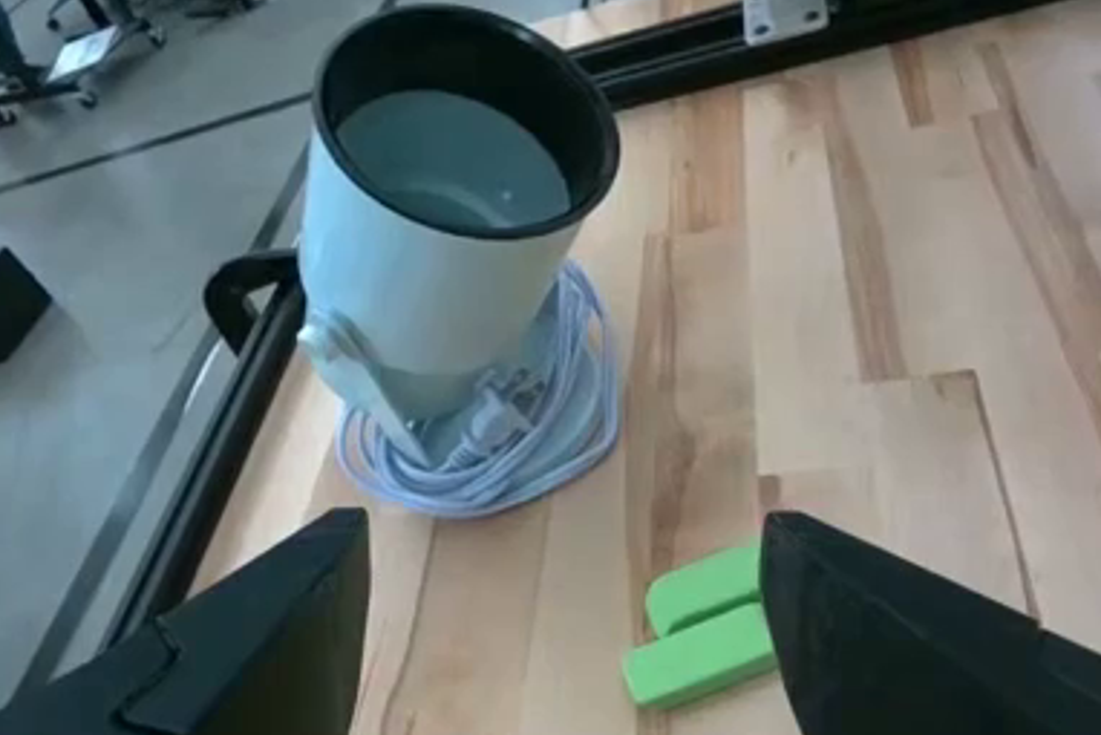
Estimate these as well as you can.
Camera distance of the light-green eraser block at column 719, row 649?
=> about 32.4 cm
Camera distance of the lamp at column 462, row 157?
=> about 40.4 cm
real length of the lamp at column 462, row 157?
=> about 20.8 cm
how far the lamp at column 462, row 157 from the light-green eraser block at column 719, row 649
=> about 22.6 cm
